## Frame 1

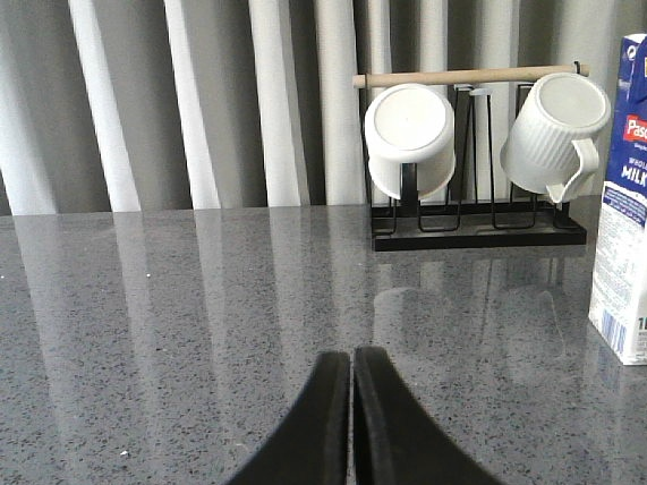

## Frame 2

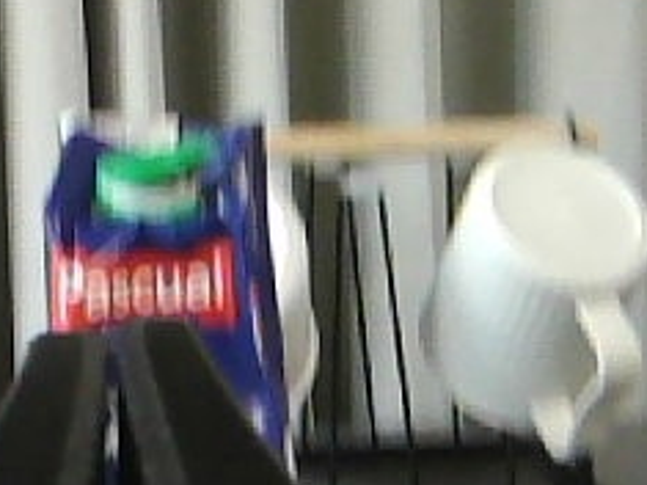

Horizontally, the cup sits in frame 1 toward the right.
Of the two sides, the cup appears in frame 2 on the right.
